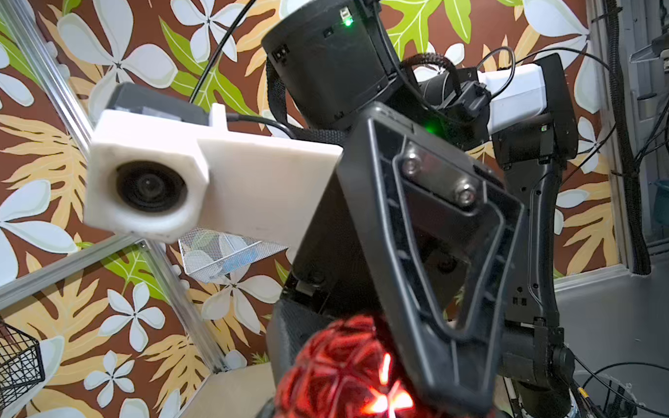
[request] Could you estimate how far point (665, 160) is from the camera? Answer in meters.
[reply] 0.554
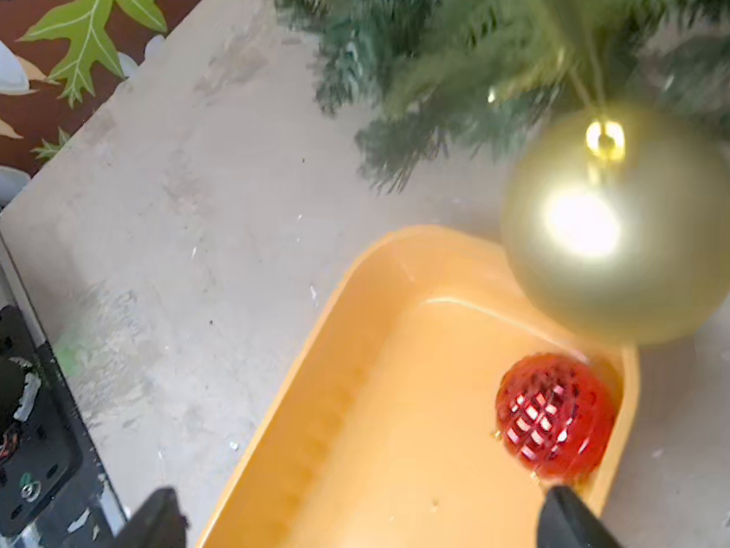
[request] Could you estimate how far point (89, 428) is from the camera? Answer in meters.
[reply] 0.469
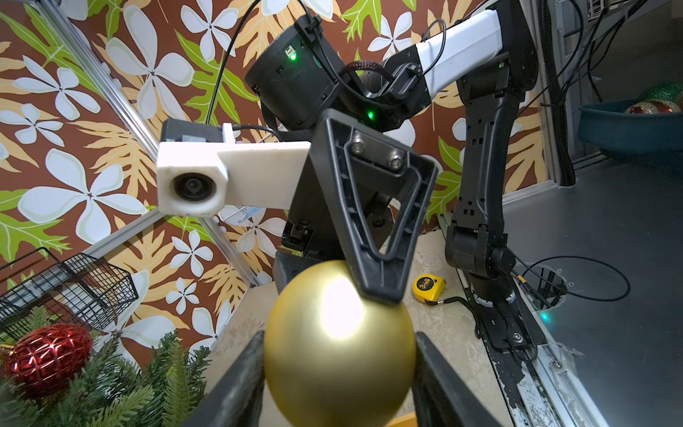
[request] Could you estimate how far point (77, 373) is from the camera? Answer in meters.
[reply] 0.216
